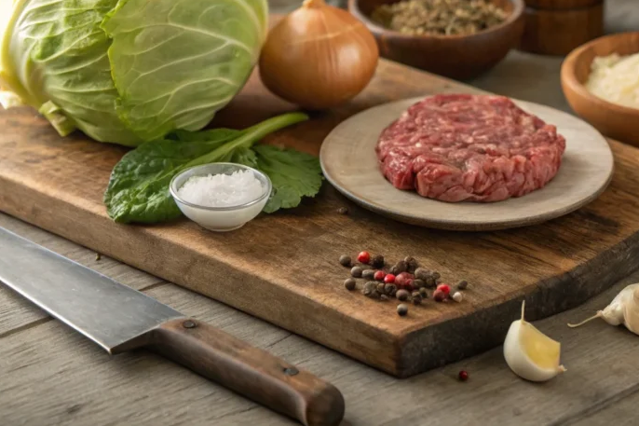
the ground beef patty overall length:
10.5 cm.
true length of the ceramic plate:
16.0 cm.
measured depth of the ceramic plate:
93.5 cm.
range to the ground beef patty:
97.4 cm.
